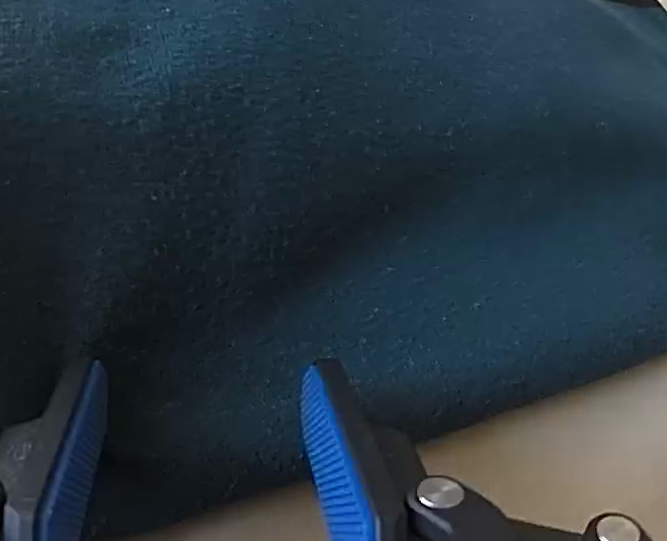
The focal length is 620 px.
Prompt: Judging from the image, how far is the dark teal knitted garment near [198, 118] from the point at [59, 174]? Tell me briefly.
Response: Approximately 1.6in.

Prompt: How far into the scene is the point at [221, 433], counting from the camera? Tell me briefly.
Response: I'd say 5.0in.

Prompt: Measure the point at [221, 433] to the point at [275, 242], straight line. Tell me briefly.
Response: 1.9in

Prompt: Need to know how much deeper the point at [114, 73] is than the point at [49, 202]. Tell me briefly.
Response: The point at [114, 73] is 0.9in farther back.

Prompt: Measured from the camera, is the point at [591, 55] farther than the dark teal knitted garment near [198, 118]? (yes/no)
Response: yes

